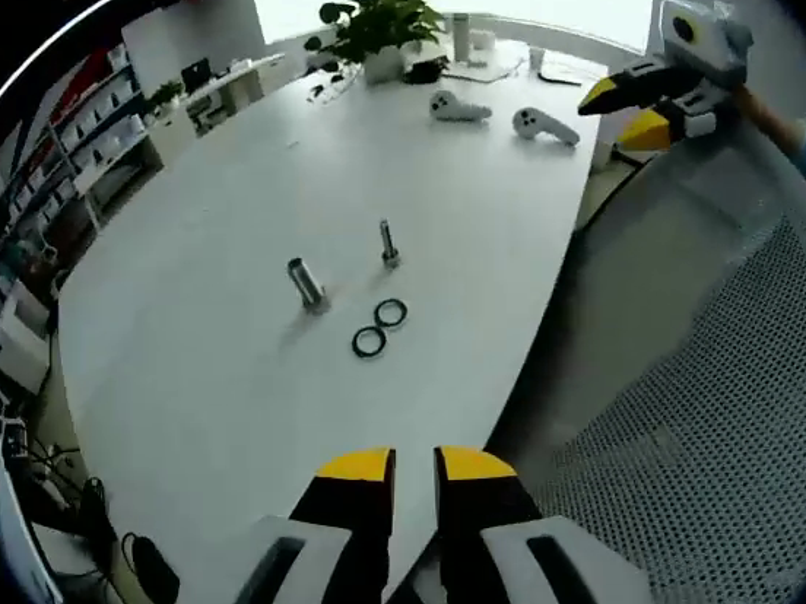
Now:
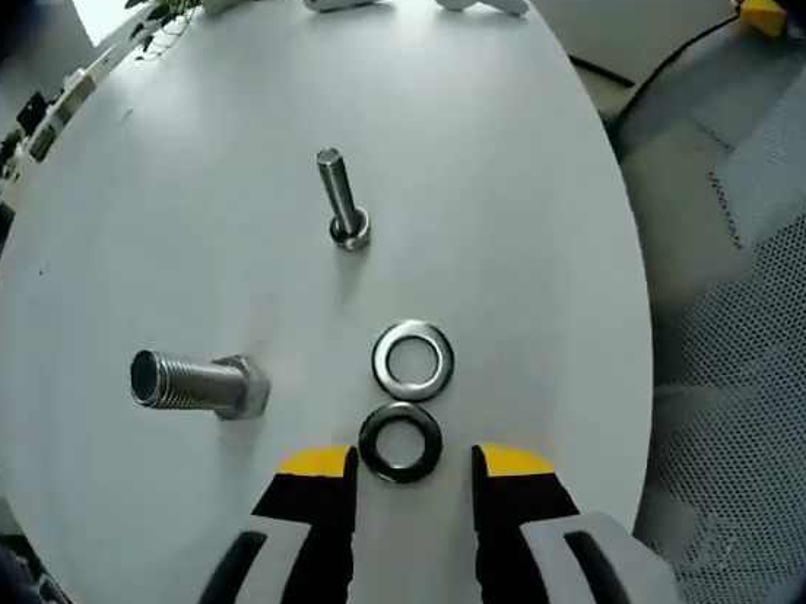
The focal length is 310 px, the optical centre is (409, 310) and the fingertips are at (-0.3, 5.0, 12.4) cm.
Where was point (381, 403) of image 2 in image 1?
[370, 323]
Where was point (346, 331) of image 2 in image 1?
[370, 295]
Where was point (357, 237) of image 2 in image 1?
[391, 260]
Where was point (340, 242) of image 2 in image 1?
[385, 260]
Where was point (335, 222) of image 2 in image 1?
[385, 251]
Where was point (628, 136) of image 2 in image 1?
[592, 240]
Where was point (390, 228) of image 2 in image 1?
[413, 263]
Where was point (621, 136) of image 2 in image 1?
[586, 240]
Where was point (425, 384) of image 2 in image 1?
[391, 321]
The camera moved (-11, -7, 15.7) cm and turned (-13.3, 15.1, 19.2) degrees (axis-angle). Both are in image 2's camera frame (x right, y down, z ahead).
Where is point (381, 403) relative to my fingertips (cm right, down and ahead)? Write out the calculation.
Match in image 1: (370, 323)
Lens distortion: small
Corrected for the turn = (370, 323) rotated by (13.3, -15.1, -19.2) degrees = (277, 277)
Disparity in y = 277 - 403 = -126 px
Pixels from centre = 277 - 310 = -33 px
Depth = (focal length * move down - pixels from centre * move ahead) / disparity = (310 * (-7) - (-33) * 15.7) / (-126) = (-2170 - (-518.1)) / (-126) = -1651.9 / (-126) = 13.1 cm
Right of the camera ~ -1.2 cm
Down from the camera ~ 4.1 cm
Offset = (right, down, depth) - fingertips = (-1.2, 4.1, 13.1) - (-0.3, 5.0, 12.4) = (-0.9, -0.9, 0.7) cm
Is that point where the fingertips would close? maybe
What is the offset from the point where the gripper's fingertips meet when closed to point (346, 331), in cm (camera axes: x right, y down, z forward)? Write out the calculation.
Match in image 1: (370, 295)
Lens distortion: small
Corrected for the turn = (370, 295) rotated by (13.3, -15.1, -19.2) degrees = (264, 248)
Disparity in y = 248 - 331 = -83 px
Pixels from centre = 248 - 310 = -62 px
Depth = (focal length * move down - pixels from centre * move ahead) / disparity = (310 * (-7) - (-62) * 15.7) / (-83) = (-2170 - (-973.4)) / (-83) = -1196.6 / (-83) = 14.4 cm
Right of the camera = (x - centre x) * depth / focal length = (346 - 409) * 14.4 / 310 = -2.9 cm
Down from the camera = (y - centre y) * depth / focal length = (331 - 310) * 14.4 / 310 = 1.0 cm
Offset = (right, down, depth) - fingertips = (-2.9, 1.0, 14.4) - (-0.3, 5.0, 12.4) = (-2.6, -4.0, 2.0) cm
Is that point where the fingertips would close? no
